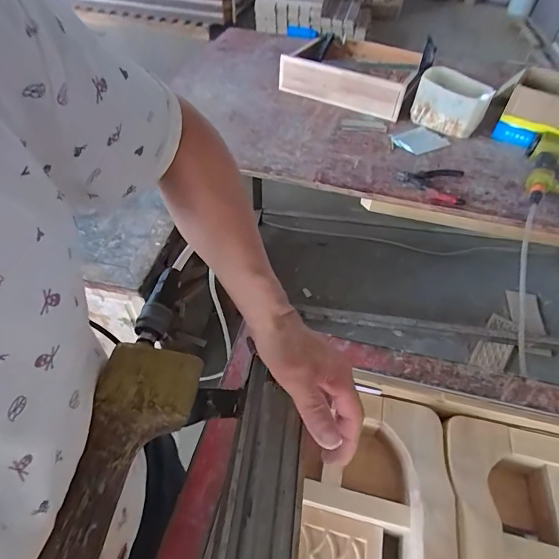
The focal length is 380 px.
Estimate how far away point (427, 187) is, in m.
0.86
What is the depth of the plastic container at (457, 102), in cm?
101.5
